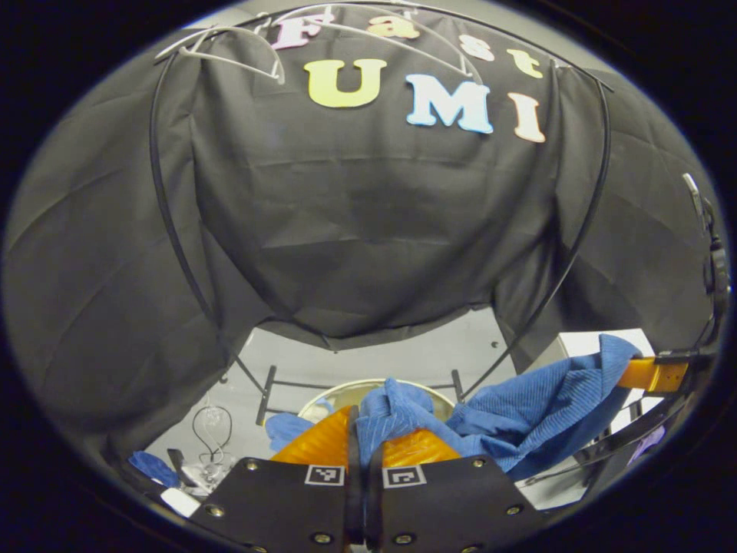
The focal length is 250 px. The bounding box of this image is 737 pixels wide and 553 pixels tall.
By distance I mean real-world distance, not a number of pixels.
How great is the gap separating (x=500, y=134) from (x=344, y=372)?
4.364 feet

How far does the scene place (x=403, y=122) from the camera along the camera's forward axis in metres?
0.696

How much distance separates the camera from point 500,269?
112.1 centimetres

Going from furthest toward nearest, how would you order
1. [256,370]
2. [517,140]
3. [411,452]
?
[256,370], [517,140], [411,452]

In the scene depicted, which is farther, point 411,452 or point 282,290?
point 282,290

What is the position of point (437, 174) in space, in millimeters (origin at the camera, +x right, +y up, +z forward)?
(254, 426, 809)

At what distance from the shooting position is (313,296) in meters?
1.081

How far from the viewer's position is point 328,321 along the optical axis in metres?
1.130

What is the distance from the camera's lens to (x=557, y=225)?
938 millimetres

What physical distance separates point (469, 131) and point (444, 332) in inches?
42.72

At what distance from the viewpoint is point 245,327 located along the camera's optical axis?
108.9 centimetres

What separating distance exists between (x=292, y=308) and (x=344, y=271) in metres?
0.341

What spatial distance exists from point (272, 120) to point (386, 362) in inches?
49.23

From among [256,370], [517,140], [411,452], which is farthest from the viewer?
[256,370]

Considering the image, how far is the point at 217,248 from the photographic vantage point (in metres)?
0.897

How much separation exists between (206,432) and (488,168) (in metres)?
1.752

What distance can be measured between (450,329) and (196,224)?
4.440 ft

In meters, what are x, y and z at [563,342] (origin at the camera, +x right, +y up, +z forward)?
(0.530, -0.200, 0.482)

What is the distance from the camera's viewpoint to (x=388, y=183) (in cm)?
82.0

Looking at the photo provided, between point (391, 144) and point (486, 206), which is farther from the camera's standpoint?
point (486, 206)

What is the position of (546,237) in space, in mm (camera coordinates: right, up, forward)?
(932, 235, 1025)

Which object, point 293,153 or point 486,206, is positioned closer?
point 293,153

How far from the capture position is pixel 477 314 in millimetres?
1335
